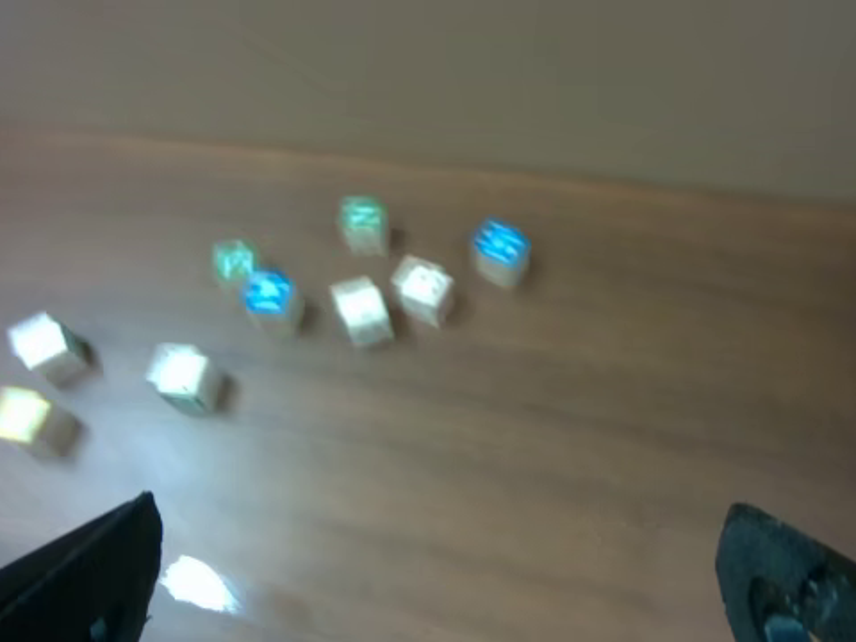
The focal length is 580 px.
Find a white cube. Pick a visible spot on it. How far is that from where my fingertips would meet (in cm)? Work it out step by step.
Where the fingertips would meet: pixel (439, 532), depth ≈ 9.5 cm
White cube: pixel (361, 304), depth ≈ 41.2 cm
Forward = object depth - fingertip depth = 41.2 - 9.5 = 31.7 cm
Right of the fingertips ≈ -5.6 cm
Down from the fingertips ≈ -4.6 cm
Total distance = √(forward² + right² + down²) = √(31.7² + (-5.6)² + (-4.6)²) = 32.5 cm
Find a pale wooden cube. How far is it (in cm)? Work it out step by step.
Pixel: (423, 284)
Opposite edges: (392, 278), (452, 302)
Size in pixels = √((452 - 392)² + (302 - 278)²) = 65 px
Actual size ≈ 4.8 cm
Depth = focal length · actual size / size in pixels = 580 · 4.8 / 65 = 42.8 cm
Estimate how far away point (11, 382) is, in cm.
43.4
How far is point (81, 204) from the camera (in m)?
0.527
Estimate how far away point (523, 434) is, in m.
0.386
